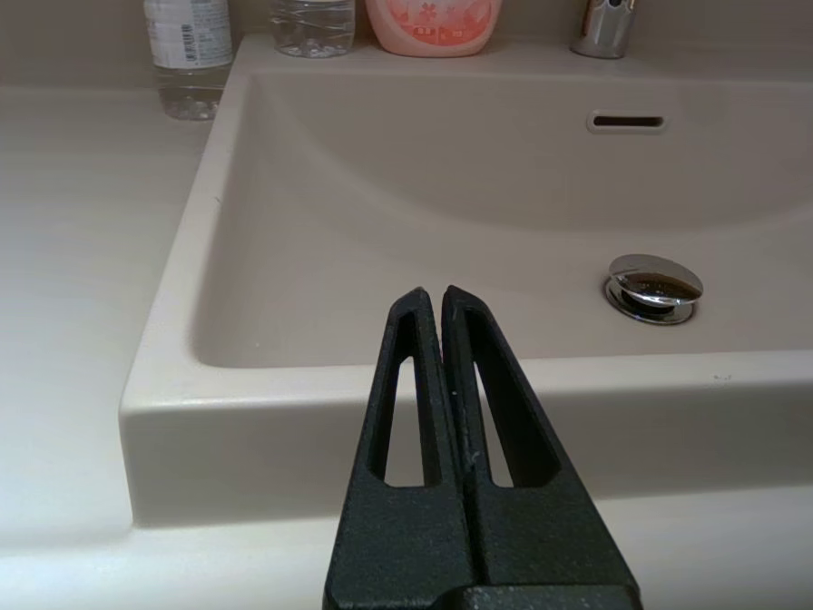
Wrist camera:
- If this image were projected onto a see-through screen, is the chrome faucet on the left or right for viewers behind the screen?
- Left
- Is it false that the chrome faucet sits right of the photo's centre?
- No
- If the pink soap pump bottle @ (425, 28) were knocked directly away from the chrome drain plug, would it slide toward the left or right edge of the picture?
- Left
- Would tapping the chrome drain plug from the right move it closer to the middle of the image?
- Yes
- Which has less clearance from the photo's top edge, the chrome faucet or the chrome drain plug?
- The chrome faucet
